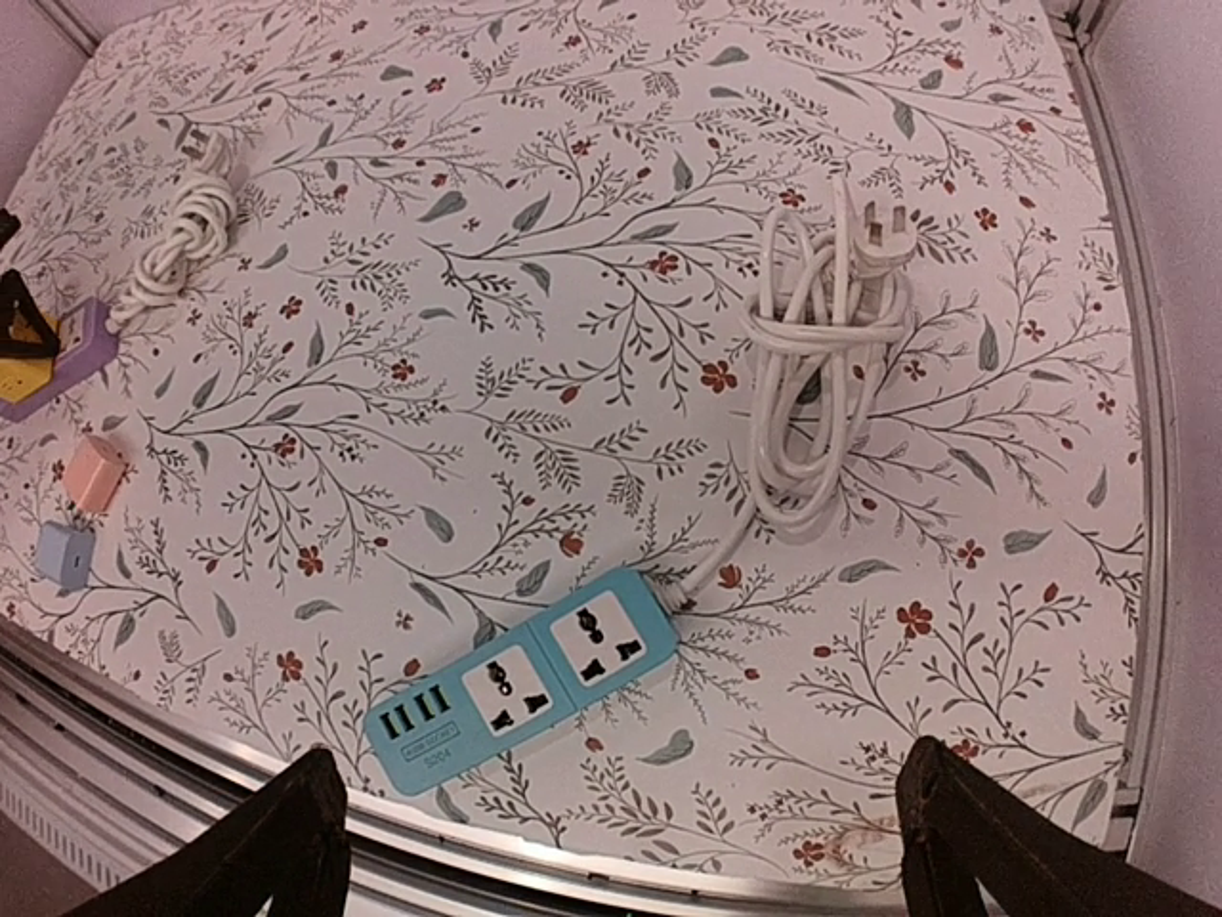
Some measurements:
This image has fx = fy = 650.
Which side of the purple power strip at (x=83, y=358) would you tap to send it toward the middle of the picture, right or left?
left
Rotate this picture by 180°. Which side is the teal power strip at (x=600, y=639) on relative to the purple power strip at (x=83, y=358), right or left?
left
